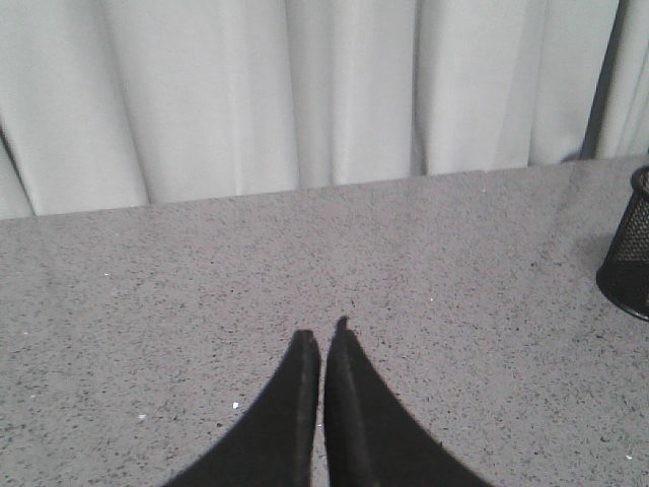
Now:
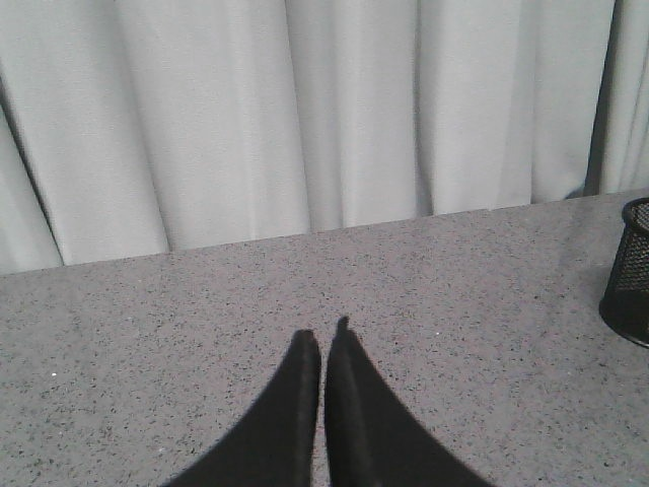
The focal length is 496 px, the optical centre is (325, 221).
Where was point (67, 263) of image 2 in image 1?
[38, 213]
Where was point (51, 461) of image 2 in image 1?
[23, 426]
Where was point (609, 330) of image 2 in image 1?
[607, 300]
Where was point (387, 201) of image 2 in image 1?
[381, 159]
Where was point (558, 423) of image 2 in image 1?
[554, 396]
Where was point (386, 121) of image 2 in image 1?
[385, 72]
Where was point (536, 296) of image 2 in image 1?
[533, 264]
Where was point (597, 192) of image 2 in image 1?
[595, 155]
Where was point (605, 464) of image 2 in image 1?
[602, 439]
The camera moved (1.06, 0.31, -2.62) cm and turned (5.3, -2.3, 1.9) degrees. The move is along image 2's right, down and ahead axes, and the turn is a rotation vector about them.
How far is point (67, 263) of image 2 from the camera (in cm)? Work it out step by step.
In image 1: (38, 213)
Lens distortion: small
Without the rotation = (38, 213) rotated by (-5.3, 2.3, -1.9) degrees = (64, 268)
Disparity in y = 268 - 263 = 5 px, too small to triangulate
Depth by eye ≈ 52.0 cm
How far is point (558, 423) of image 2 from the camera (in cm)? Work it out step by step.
In image 1: (554, 396)
Lens distortion: small
Without the rotation = (554, 396) rotated by (-5.3, 2.3, -1.9) degrees = (595, 445)
Disparity in x = 595 - 558 = 37 px
Pixels from centre = 595 - 325 = 270 px
Depth = (focal length · move right - pixels from centre · move ahead) / disparity = (496 · 1.06 - 270 · (-2.62)) / 37 = (525.76 - (-707.4)) / 37 = 1233.16 / 37 = 33.3 cm
